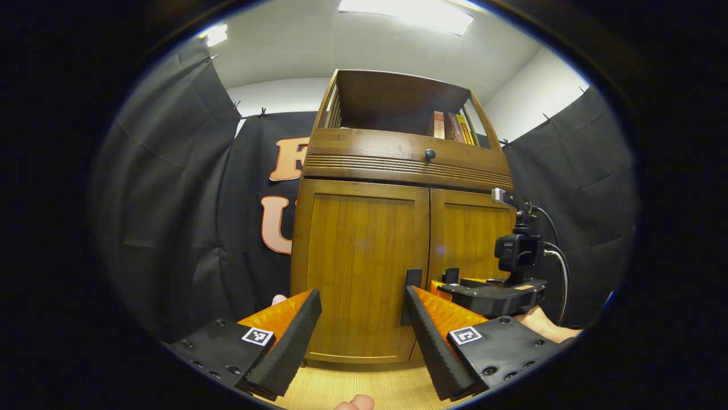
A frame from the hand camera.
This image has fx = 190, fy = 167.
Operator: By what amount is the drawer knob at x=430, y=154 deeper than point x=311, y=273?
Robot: 58 millimeters
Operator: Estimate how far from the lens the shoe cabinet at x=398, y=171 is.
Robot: 387 millimeters
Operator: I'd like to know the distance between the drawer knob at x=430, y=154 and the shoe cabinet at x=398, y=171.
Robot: 92 millimeters
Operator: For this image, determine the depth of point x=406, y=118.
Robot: 825 millimeters
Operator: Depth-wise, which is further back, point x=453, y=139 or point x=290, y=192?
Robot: Point x=290, y=192
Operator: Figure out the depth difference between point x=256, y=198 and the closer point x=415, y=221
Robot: 515 millimeters
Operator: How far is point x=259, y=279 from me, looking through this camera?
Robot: 833 millimeters
